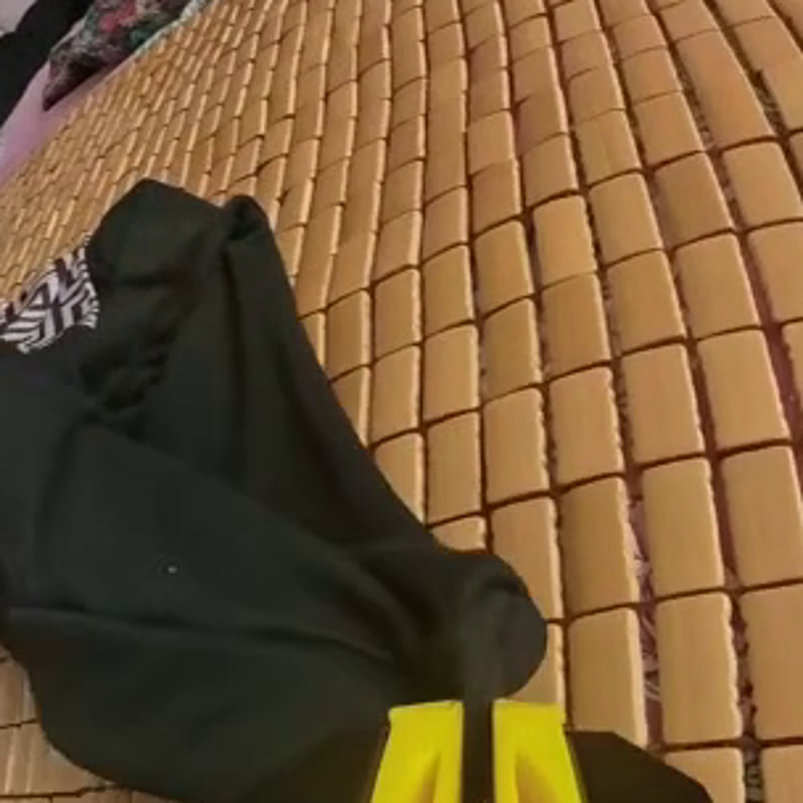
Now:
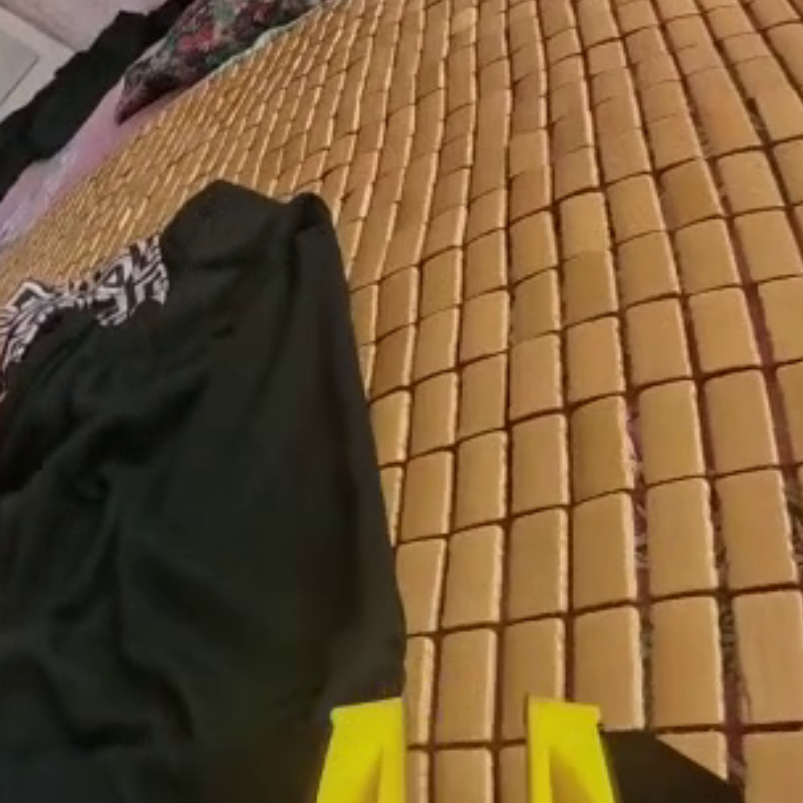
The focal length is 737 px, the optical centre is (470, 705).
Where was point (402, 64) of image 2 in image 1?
[341, 33]
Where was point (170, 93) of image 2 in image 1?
[95, 75]
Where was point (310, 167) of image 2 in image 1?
[243, 161]
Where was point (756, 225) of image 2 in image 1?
[776, 244]
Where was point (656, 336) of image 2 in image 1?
[660, 396]
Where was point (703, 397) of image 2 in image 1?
[721, 483]
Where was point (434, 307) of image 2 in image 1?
[390, 345]
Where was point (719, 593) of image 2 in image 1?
[748, 741]
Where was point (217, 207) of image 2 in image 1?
[146, 210]
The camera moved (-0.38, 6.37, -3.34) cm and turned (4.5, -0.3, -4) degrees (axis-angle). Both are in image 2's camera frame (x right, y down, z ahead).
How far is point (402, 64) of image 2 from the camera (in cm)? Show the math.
In image 1: (341, 33)
Lens distortion: too large to triangulate
Depth ≈ 42.7 cm
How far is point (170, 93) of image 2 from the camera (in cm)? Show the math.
In image 1: (95, 75)
Lens distortion: too large to triangulate
Depth ≈ 69.9 cm
